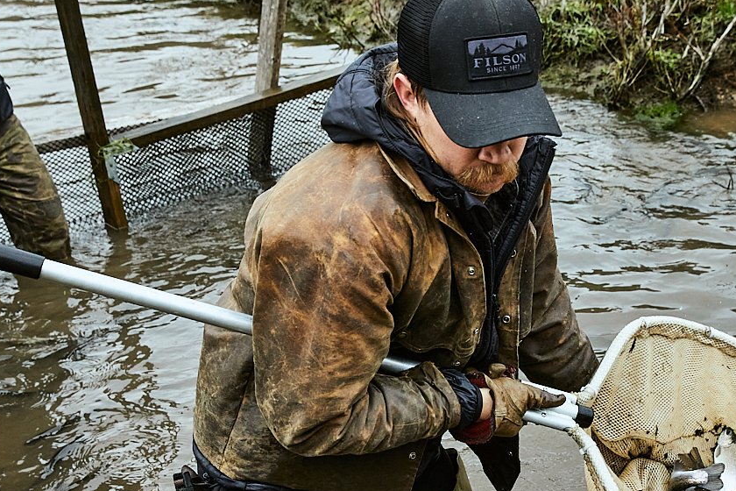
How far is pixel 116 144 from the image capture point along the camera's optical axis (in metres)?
6.42

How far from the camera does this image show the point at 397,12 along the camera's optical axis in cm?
965

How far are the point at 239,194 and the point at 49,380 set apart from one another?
2.32 m

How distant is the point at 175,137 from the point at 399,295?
459 cm

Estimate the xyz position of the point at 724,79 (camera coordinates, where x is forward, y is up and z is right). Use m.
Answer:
(7.82, 1.12, 2.41)

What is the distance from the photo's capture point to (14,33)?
10480 mm

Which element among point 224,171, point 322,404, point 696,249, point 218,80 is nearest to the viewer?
point 322,404

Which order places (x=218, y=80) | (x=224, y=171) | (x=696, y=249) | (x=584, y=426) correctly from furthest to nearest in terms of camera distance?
(x=218, y=80) > (x=224, y=171) > (x=696, y=249) > (x=584, y=426)

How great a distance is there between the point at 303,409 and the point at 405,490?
16.3 inches

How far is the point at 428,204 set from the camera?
234 cm

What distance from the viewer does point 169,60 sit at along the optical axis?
972cm

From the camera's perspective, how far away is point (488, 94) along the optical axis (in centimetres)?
225

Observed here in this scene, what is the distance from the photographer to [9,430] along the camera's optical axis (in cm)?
476

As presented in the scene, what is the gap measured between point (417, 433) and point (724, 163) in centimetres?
510

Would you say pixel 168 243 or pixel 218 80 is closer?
pixel 168 243

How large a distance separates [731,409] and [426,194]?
1.40 meters

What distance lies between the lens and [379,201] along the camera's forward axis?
2.25 meters

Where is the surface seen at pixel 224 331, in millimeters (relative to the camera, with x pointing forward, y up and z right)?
(2533, -192, -318)

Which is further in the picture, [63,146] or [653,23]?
[653,23]

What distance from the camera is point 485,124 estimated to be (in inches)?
87.3

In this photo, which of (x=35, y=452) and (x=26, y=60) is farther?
(x=26, y=60)

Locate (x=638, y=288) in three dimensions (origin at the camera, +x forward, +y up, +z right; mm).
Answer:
(5738, -218, 1351)

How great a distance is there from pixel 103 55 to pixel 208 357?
776 centimetres
